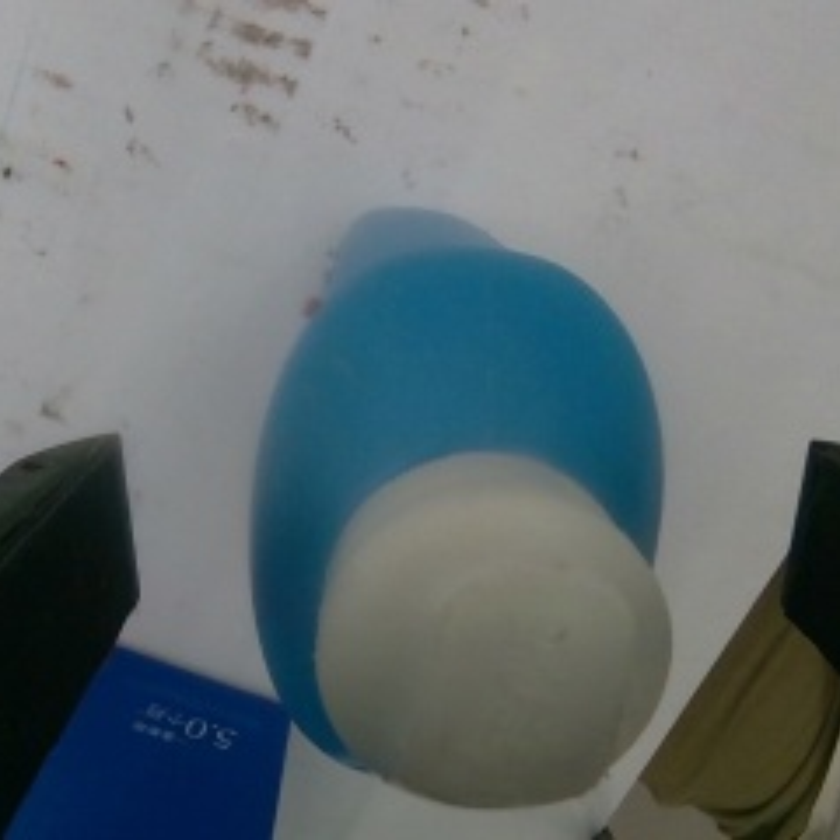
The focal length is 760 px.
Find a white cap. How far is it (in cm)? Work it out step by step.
Position in the image: (491, 645)
Endpoints: (326, 589), (665, 674)
Size in pixels = √((665 - 326)² + (674 - 589)²) = 349 px
Actual size ≈ 3.0 cm
Depth = focal length × actual size / size in pixels = 760 × 3.0 / 349 = 6.5 cm
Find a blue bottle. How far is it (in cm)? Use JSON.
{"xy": [460, 603], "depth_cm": 6.0}
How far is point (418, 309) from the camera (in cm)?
8.4
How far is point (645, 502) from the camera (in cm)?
7.7
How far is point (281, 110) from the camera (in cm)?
22.7
